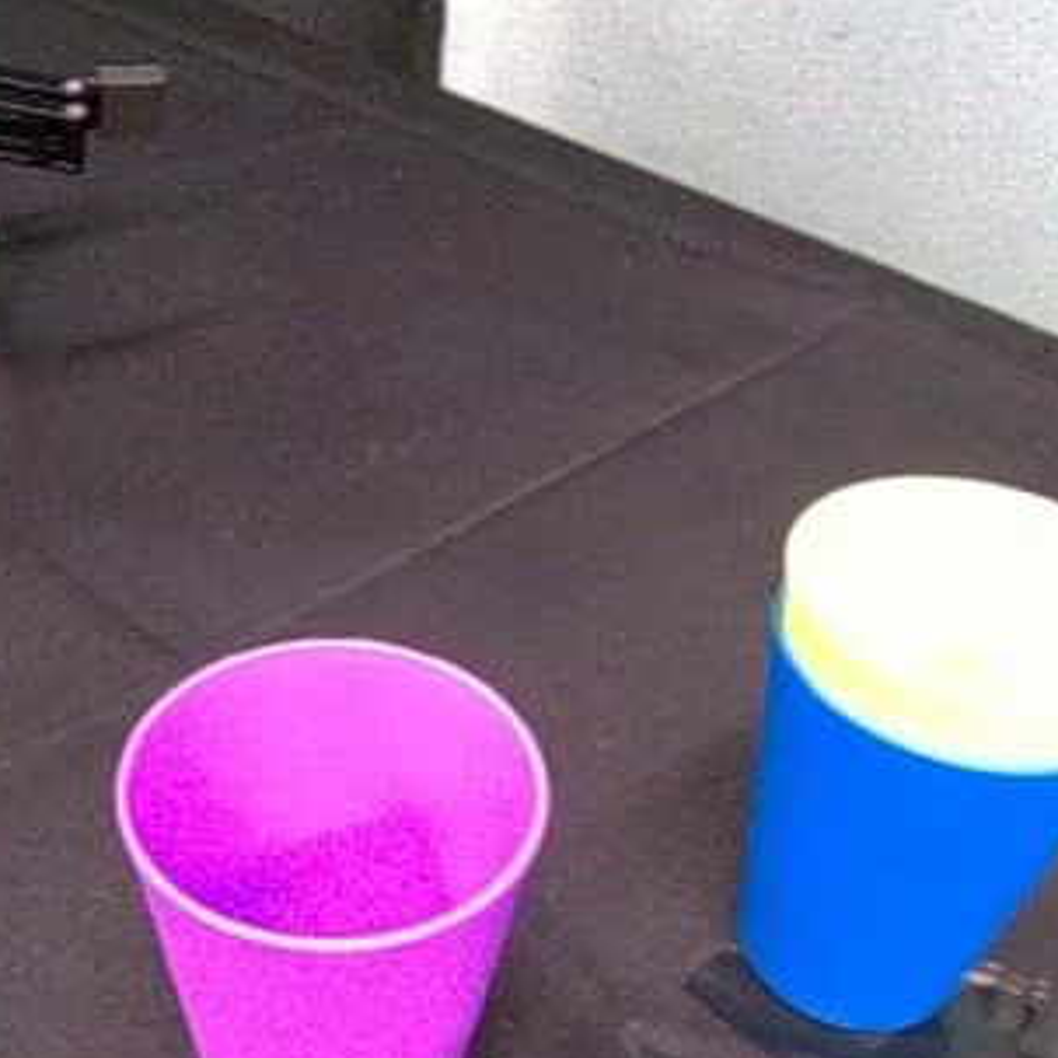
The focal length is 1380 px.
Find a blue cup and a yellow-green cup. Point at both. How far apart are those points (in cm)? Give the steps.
Blue cup: at (899, 864), depth ≈ 23.1 cm
Yellow-green cup: at (986, 605), depth ≈ 22.2 cm
Gap across the image ≈ 4.4 cm
Depth gap = 23.1 − 22.2 = 0.9 cm
Straight-line distance = √(gap across the image² + depth gap²) = √(4.4² + 0.9²) = 4.5 cm
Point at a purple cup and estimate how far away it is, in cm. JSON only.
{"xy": [333, 906], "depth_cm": 26.6}
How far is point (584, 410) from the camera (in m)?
0.448
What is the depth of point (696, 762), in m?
0.328
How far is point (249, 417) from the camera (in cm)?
44.0
